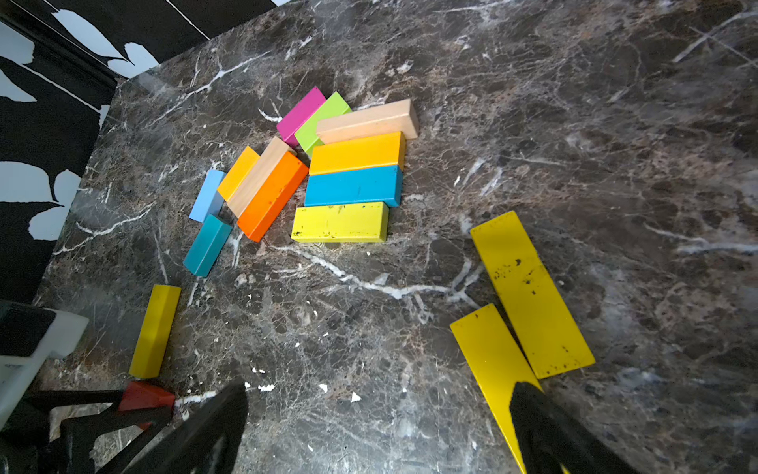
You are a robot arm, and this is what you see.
### sideways offset the long yellow block at (554, 344) vs gripper
(in centimeters) Return JSON. Count right as positive.
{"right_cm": 9.8}

### Tell me how much farther the gripper must advance to line up with the shorter yellow block at (346, 222). (in centimeters) Return JSON.
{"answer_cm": 14.5}

### how far left-right is the blue block at (372, 185) relative to the hand
(in centimeters) Return JSON. Count right as positive.
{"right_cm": -0.4}

### How far apart are the fingertips and the yellow brick at (493, 354)? (in centimeters) Return JSON.
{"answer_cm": 9.4}

### What planar nudge makes the fingers point straight at the shorter yellow block at (346, 222)? (in centimeters) Return JSON. Positive means right and down.
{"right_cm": -2.6, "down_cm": -0.2}

